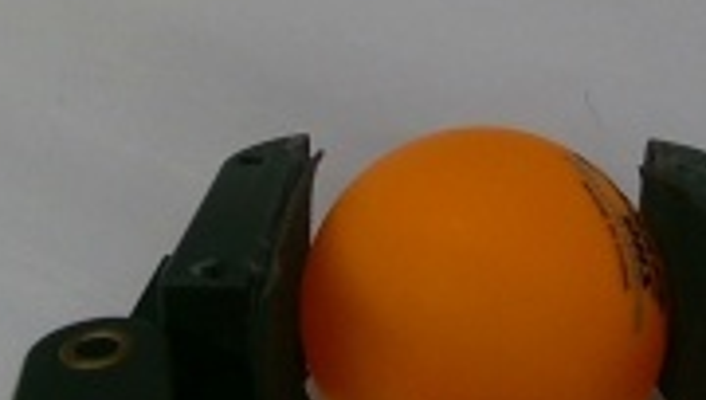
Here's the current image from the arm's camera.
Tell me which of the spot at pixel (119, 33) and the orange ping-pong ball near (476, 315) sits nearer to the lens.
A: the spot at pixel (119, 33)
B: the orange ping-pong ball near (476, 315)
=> B
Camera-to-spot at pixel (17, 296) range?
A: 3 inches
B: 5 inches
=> B
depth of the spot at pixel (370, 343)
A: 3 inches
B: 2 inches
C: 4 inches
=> A
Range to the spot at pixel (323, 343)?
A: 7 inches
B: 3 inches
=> B
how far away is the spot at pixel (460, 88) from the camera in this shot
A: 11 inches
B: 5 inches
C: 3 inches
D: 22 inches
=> B
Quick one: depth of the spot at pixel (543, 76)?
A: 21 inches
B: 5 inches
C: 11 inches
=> B
